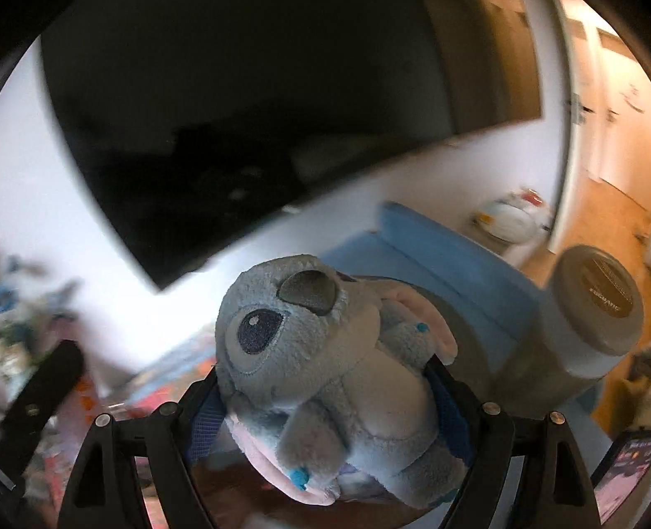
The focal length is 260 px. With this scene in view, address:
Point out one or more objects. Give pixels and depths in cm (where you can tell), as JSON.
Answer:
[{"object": "grey lidded jar", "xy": [593, 312]}, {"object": "grey-blue plush toy", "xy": [324, 358], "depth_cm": 9.6}, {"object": "blue box", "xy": [440, 258], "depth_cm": 38.4}]

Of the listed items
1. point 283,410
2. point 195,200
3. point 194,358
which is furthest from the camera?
point 194,358

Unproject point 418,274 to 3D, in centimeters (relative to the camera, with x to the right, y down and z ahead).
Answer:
(15.4, 1.5, 40.7)

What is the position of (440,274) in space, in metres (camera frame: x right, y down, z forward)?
(0.188, 0.013, 0.388)

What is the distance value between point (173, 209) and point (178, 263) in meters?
0.064

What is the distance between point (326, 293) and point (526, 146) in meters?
1.040

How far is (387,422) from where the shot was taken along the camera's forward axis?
80 millimetres

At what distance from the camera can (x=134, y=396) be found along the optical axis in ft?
1.122

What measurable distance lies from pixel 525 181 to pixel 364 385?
3.647 ft

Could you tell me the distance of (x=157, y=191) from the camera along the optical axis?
0.215 m

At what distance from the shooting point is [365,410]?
83mm

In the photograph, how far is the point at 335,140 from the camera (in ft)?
0.923

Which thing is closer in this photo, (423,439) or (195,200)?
(423,439)

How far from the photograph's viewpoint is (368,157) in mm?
312

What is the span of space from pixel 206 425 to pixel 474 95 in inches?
22.14

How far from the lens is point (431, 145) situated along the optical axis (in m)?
0.349

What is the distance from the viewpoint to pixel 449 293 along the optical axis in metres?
0.364
